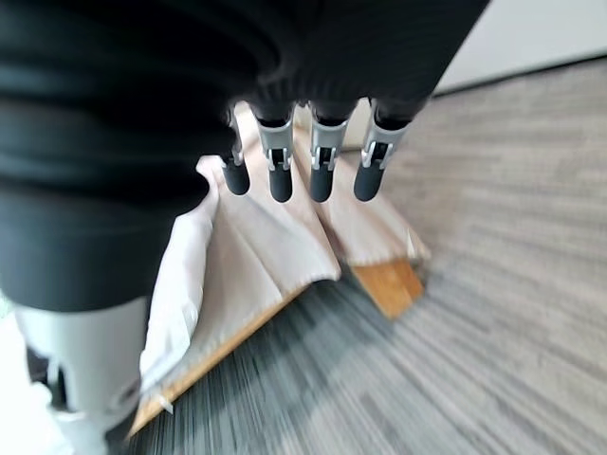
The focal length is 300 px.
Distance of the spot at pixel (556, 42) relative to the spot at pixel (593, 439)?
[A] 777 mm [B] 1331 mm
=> [B] 1331 mm
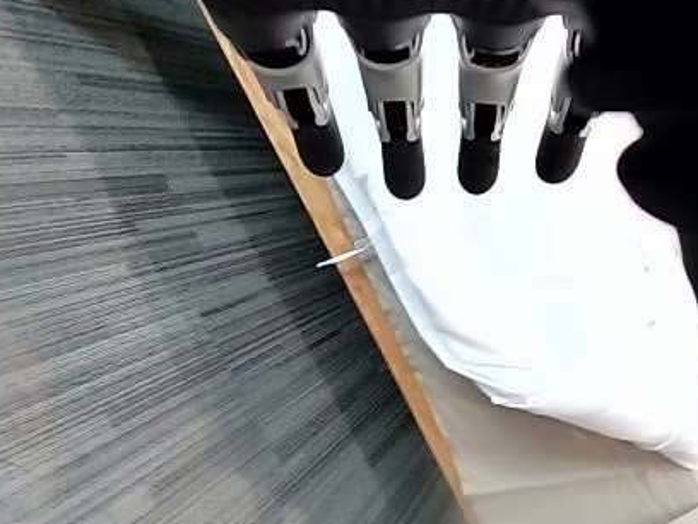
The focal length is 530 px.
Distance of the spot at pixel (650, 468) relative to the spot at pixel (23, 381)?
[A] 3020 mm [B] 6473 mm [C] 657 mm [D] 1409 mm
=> [C] 657 mm
